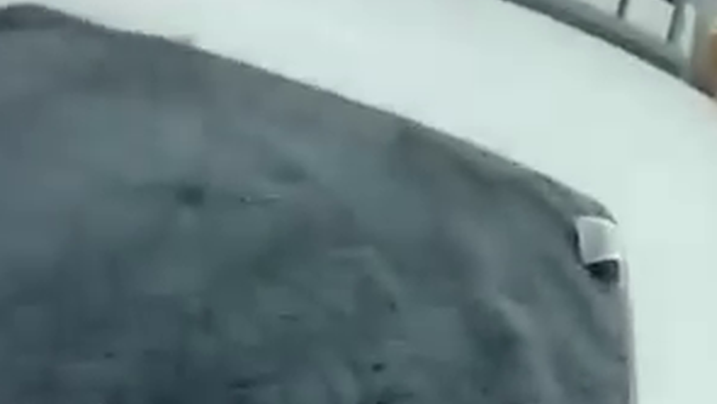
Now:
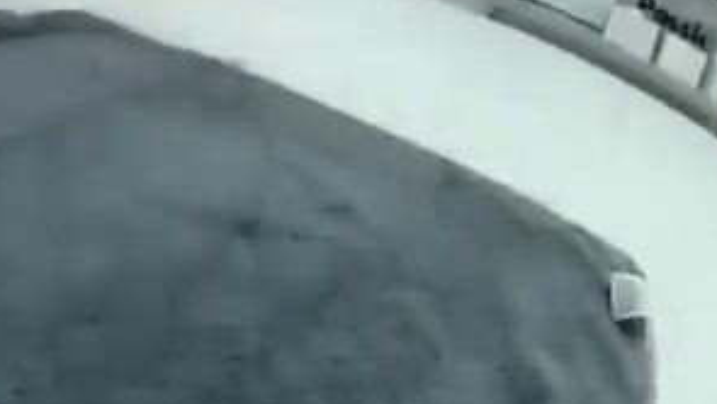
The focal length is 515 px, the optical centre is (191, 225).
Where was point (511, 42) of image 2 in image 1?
[474, 4]
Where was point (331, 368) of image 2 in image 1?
[283, 327]
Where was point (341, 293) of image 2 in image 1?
[291, 253]
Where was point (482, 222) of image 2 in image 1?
[439, 176]
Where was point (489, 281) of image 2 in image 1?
[448, 232]
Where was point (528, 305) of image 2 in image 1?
[490, 254]
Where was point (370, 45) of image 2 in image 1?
[324, 14]
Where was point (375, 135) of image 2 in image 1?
[326, 99]
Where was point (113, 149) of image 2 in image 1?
[62, 133]
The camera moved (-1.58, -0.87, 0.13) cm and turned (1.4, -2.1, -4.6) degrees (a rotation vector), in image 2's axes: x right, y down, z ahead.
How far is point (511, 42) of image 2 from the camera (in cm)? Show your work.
Match in image 1: (474, 4)
Lens distortion: too large to triangulate
Estimated depth ≈ 72.8 cm
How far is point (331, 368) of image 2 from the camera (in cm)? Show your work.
Match in image 1: (283, 327)
Lens distortion: too large to triangulate
Estimated depth ≈ 19.0 cm
